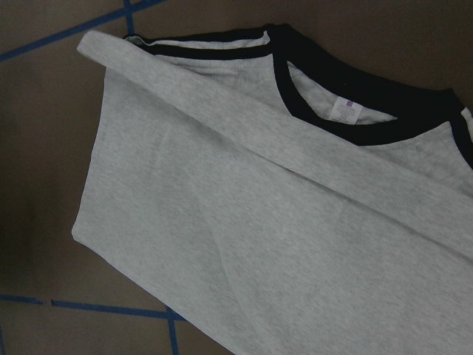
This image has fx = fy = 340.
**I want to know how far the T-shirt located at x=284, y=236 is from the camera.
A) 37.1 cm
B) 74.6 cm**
A

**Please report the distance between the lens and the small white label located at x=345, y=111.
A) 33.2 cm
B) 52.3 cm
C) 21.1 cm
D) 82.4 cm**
A

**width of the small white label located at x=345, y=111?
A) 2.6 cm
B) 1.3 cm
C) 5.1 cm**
A

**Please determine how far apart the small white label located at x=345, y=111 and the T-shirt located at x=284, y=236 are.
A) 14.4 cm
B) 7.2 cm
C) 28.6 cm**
A

